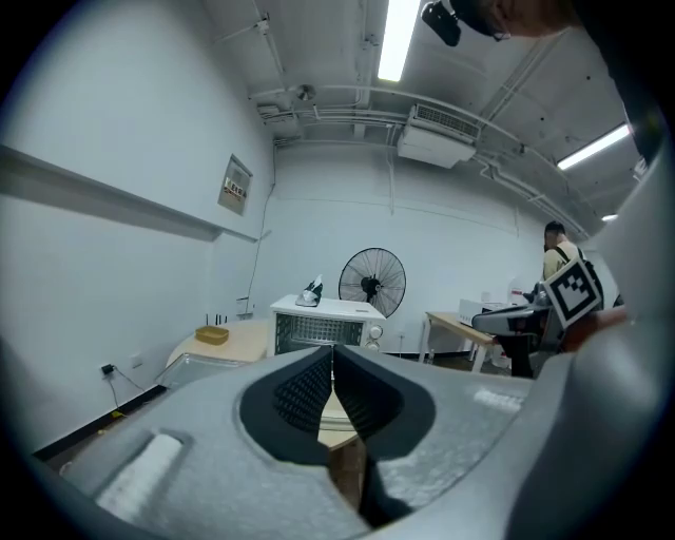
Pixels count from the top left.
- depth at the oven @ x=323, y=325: 791 mm
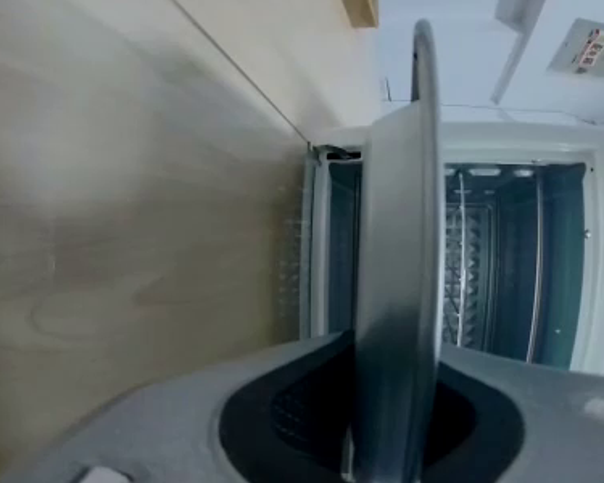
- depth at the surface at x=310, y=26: 211 mm
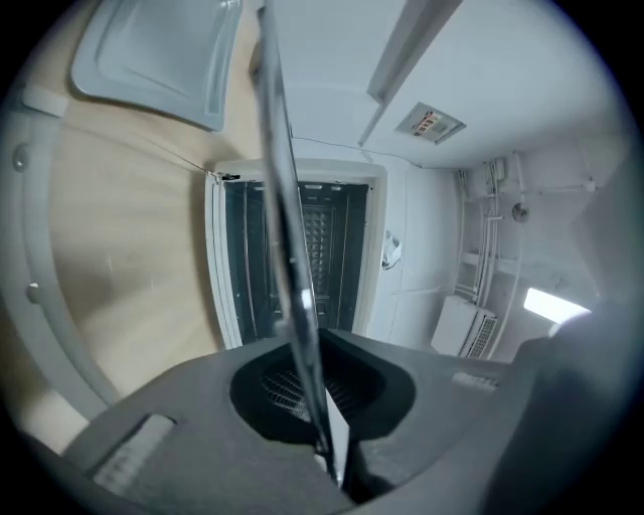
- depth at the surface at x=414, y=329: 2001 mm
